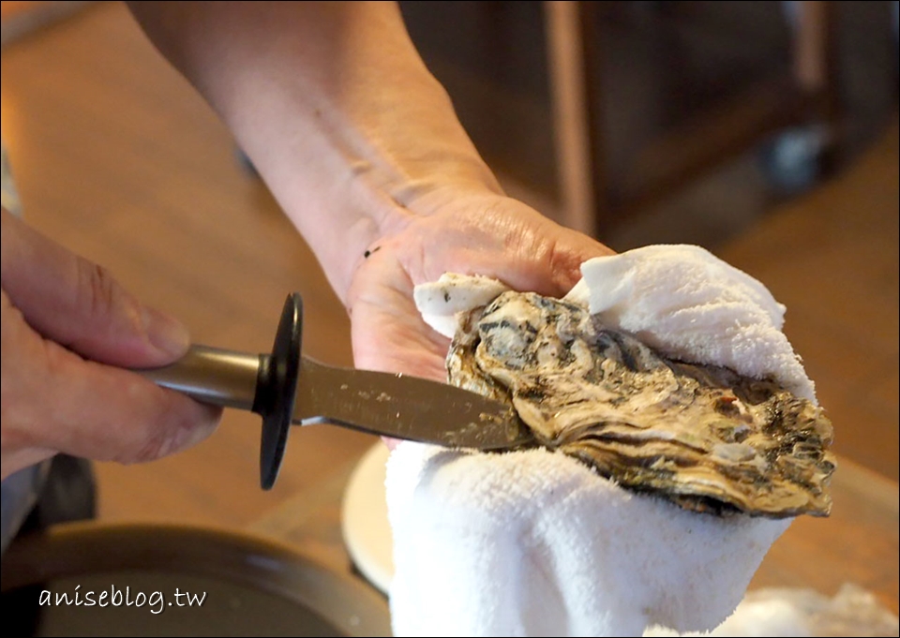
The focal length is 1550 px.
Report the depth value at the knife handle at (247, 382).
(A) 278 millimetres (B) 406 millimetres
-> B
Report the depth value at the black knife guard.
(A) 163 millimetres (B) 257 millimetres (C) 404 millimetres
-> C
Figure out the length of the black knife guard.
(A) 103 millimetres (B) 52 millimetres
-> B
